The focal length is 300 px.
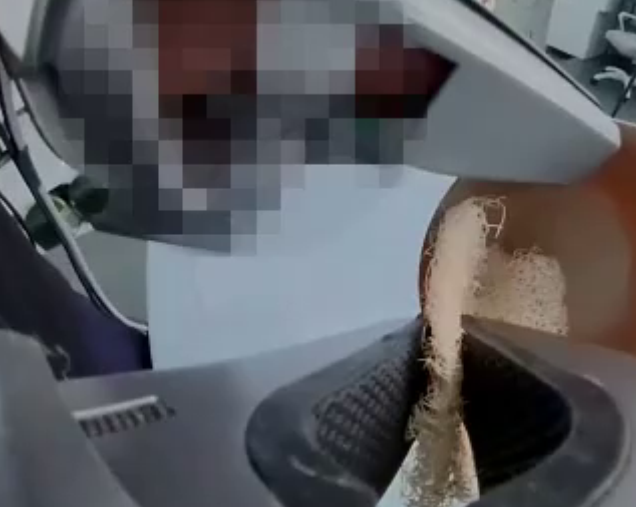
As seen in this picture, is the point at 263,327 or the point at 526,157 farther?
the point at 263,327

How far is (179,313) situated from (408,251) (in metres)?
0.242

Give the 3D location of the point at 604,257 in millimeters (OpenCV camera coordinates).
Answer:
(101, 9, 79)

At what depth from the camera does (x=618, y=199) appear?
0.226 feet

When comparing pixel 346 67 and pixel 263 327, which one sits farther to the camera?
pixel 263 327

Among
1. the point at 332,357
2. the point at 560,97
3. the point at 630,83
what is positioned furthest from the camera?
the point at 630,83

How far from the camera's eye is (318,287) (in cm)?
30.4

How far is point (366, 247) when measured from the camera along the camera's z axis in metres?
0.312

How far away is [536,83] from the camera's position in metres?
0.051

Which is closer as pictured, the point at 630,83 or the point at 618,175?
the point at 618,175

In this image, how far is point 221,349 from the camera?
0.983 feet

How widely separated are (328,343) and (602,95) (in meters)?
2.546

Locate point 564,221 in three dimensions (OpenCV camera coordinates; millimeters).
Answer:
(85, -7, 83)

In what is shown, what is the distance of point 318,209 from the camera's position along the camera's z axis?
1.189 ft

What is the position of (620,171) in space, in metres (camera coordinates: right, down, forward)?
(0.102, -0.023, 0.066)

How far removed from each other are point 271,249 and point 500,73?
12.38 inches

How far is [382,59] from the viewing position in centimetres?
5.4

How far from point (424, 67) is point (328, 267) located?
26.6cm

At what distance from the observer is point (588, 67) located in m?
1.536

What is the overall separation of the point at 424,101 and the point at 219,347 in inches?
11.57

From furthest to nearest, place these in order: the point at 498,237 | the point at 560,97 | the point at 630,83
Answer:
the point at 630,83 → the point at 498,237 → the point at 560,97

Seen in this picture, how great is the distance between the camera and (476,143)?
6.5 centimetres

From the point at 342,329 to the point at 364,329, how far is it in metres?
0.019
